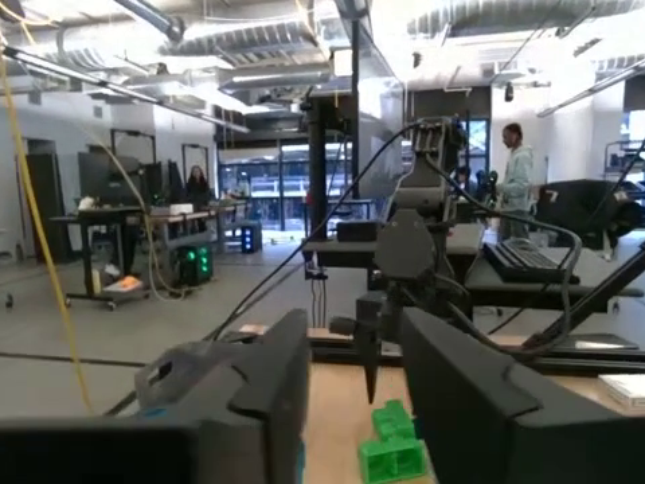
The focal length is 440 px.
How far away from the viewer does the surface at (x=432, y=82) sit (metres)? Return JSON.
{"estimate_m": 5.423}
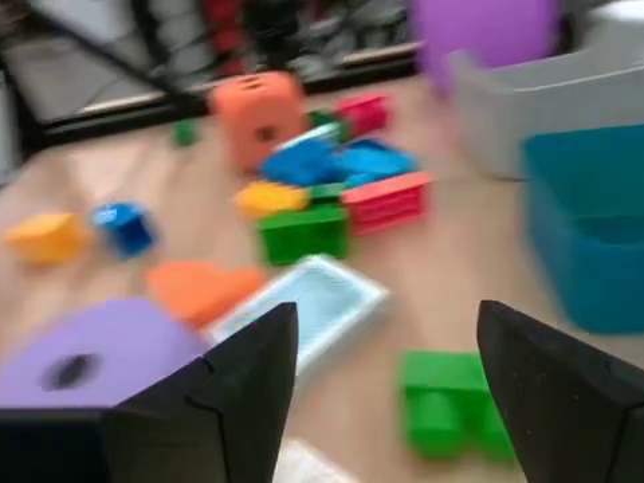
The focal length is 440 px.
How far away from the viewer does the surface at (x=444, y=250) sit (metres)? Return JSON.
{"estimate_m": 0.309}
